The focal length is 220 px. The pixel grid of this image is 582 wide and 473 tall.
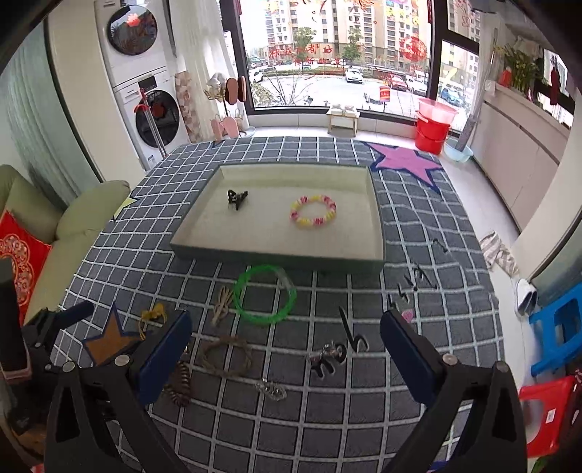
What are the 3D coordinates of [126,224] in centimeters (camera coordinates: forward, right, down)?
(39.1, -33.9, -5.2)

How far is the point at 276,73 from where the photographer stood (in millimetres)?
1621

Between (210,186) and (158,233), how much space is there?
0.430 ft

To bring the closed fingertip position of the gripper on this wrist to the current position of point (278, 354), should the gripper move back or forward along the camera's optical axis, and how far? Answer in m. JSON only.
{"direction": "forward", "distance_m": 0.091}

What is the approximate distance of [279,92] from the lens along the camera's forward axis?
1.783 meters

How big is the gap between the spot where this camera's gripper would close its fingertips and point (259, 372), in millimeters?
126

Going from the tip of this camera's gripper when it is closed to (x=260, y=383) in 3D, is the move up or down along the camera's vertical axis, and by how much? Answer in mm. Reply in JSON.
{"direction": "down", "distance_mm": 103}

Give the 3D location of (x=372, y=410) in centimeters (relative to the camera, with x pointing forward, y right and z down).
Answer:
(16.9, 8.9, 16.3)

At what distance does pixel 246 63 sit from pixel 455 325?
2.333 m

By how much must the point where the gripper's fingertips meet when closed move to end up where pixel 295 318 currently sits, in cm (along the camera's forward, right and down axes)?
(11.6, 1.1, 4.2)

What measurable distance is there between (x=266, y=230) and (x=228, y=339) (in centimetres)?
16.5

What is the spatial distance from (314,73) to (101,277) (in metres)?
2.153

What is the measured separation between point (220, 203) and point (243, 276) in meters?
0.172

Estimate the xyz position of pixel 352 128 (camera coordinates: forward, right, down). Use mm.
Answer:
(1726, 603, -1065)

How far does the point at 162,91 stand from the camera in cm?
128.0

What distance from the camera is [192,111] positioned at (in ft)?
5.360

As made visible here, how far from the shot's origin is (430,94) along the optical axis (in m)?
1.318

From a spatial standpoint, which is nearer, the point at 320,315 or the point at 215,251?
the point at 320,315

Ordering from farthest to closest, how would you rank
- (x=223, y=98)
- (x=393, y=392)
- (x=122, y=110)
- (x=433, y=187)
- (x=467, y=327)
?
(x=223, y=98) > (x=122, y=110) > (x=433, y=187) > (x=467, y=327) > (x=393, y=392)

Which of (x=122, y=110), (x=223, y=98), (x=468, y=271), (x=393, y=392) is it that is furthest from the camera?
(x=223, y=98)

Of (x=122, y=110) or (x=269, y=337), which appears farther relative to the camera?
(x=122, y=110)

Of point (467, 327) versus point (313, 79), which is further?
point (313, 79)

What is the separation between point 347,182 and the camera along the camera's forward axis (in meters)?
0.385

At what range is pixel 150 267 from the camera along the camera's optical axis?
0.311 m

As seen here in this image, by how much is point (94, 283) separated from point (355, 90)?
2.230 meters

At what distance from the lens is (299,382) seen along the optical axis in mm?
199

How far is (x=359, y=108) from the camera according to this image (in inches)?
67.60
